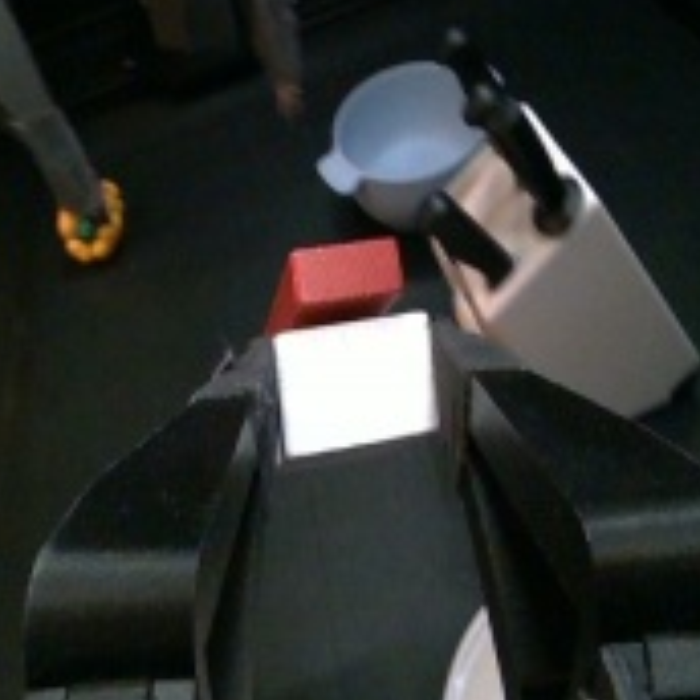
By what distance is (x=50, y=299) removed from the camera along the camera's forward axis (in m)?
0.553

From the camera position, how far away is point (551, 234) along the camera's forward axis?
0.285m

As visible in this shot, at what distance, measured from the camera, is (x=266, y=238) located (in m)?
0.543

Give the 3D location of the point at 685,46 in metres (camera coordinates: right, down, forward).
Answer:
(0.309, -0.209, 0.580)

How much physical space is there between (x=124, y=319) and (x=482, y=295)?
0.328 m

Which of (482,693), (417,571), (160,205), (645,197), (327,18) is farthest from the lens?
(327,18)

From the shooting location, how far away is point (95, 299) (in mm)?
541

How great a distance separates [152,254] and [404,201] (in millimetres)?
234

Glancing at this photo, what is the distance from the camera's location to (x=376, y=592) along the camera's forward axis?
1.161 ft

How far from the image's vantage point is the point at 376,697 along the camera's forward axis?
32.4cm

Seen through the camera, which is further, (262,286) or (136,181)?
(136,181)

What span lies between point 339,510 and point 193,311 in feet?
0.643

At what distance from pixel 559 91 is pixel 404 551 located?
376 millimetres

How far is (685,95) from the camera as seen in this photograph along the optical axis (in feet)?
1.776

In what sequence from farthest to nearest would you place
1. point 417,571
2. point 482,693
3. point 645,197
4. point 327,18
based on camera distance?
point 327,18, point 645,197, point 417,571, point 482,693

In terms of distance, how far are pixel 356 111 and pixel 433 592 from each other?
11.98 inches

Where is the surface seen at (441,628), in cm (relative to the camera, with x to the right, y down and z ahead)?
(4.7, 10.6, 33.7)

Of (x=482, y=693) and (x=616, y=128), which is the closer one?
(x=482, y=693)

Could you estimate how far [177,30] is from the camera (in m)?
0.700

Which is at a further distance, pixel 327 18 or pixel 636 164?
pixel 327 18

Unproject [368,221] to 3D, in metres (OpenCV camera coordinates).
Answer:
(0.015, -0.080, 0.528)

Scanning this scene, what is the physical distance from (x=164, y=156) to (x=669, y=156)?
470mm

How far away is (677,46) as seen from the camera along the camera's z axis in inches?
22.93
